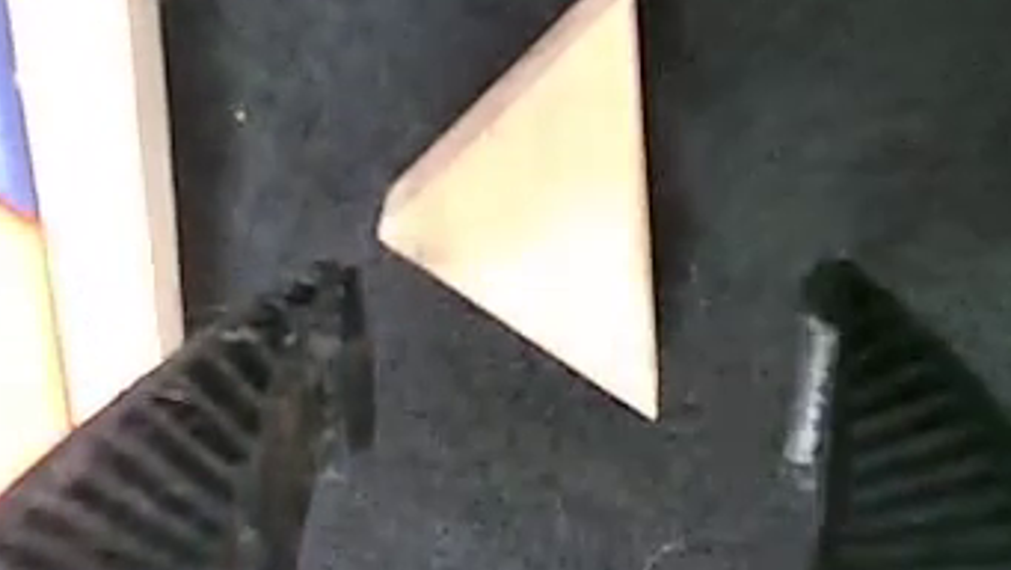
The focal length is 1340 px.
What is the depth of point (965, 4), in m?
0.118
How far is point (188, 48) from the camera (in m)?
0.126
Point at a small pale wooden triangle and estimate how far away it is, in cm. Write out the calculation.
Pixel: (549, 200)
Edges: (387, 200), (648, 185)
Size in pixels = √((648 - 387)² + (200 - 185)²) = 261 px
True size ≈ 2.5 cm
Depth = focal length · true size / size in pixels = 1340 · 2.5 / 261 = 12.8 cm
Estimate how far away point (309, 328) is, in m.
0.117
